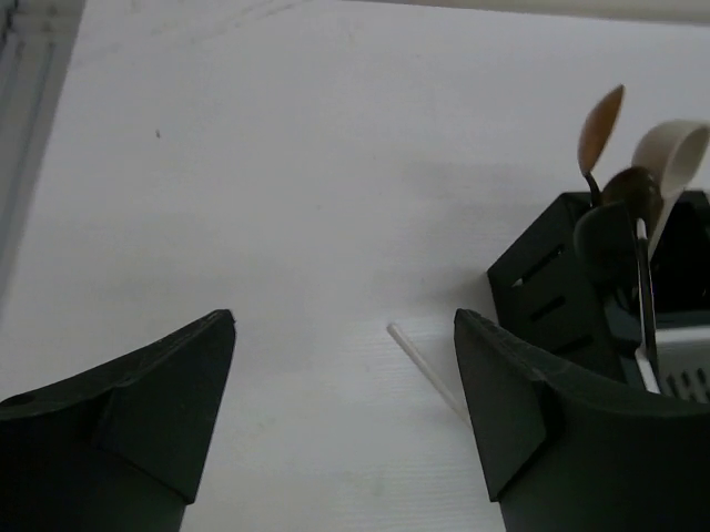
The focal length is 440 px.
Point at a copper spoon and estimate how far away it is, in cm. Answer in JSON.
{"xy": [597, 128], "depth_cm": 23.2}
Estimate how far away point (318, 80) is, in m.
0.465
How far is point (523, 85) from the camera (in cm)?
49.8
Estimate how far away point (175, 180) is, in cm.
39.6
